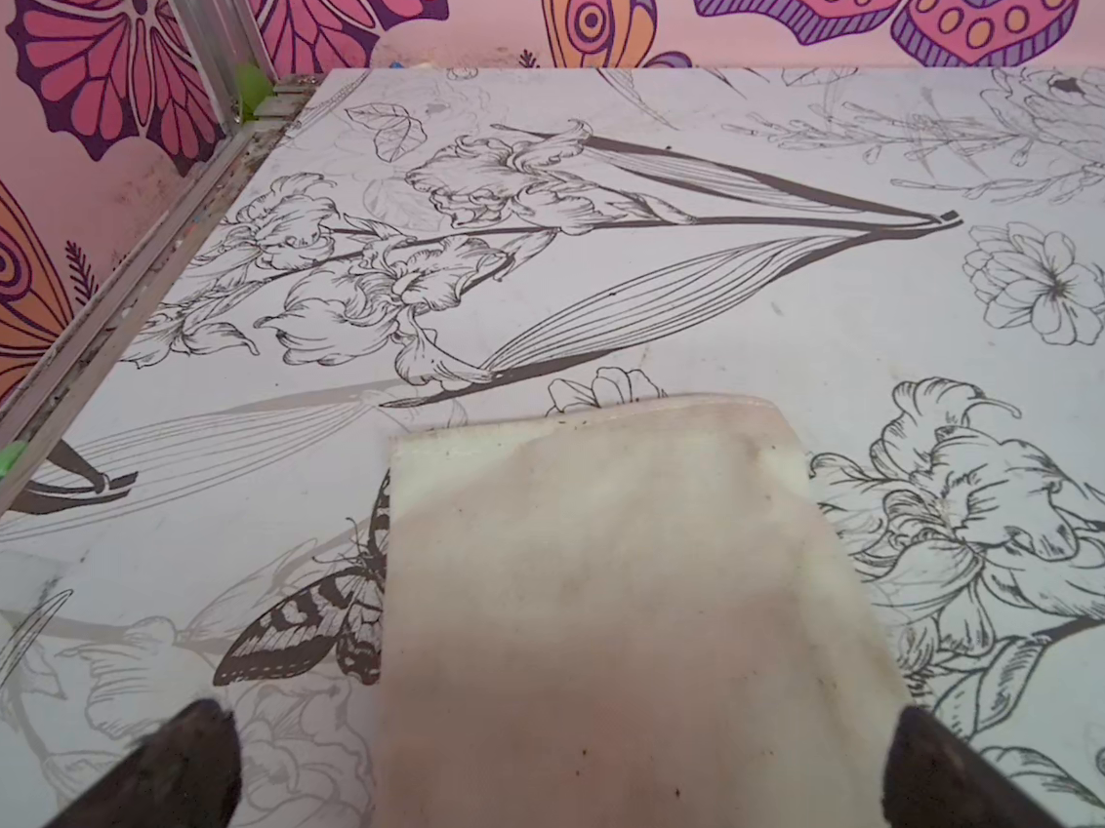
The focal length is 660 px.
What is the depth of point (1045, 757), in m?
0.15
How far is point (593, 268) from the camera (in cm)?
27.3
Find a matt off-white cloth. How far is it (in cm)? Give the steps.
Pixel: (645, 695)
Endpoints: (381, 682), (900, 682)
Apparent size = 900 - 381 = 519 px
Real size ~ 12.6 cm
Depth = focal length * real size / apparent size = 660 * 12.6 / 519 = 16.0 cm
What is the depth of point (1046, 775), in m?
0.15
